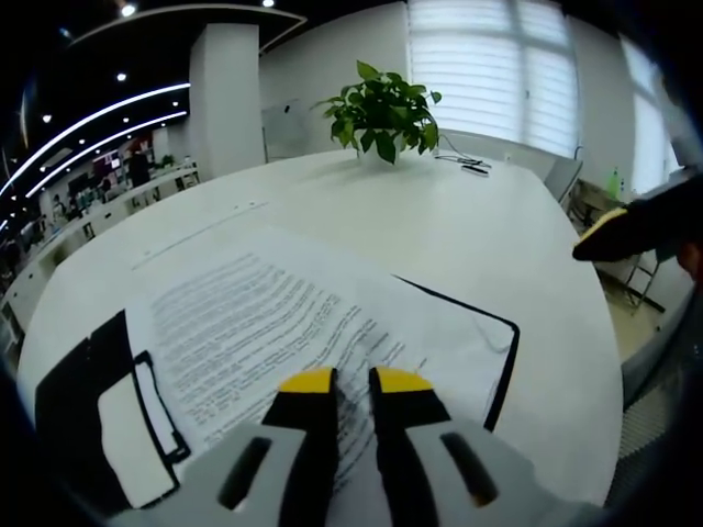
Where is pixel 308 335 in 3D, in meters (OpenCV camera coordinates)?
(-0.029, 0.046, 0.141)

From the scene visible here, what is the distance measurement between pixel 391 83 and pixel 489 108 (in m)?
1.69

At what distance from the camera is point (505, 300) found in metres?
0.17

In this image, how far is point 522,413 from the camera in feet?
0.29

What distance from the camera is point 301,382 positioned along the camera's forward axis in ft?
0.29

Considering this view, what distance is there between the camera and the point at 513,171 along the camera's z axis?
2.994 ft

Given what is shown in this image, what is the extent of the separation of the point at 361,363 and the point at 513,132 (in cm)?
232.8

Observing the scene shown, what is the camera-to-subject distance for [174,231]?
0.34 metres

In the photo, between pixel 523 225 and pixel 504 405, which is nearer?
pixel 504 405

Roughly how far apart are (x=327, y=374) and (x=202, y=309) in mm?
131

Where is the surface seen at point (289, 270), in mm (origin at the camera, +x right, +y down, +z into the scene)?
(-58, 7, 203)

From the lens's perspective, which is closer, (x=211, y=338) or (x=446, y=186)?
(x=211, y=338)

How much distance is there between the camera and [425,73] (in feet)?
5.30

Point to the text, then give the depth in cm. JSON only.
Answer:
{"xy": [276, 318], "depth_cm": 15.3}

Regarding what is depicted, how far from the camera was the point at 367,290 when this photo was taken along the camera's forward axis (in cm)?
17.7

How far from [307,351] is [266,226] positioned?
0.24 metres

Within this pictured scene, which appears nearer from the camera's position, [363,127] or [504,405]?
[504,405]

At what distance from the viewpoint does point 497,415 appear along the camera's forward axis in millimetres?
92
